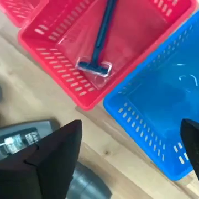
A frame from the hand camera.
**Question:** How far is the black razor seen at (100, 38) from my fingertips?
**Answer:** about 5.7 in

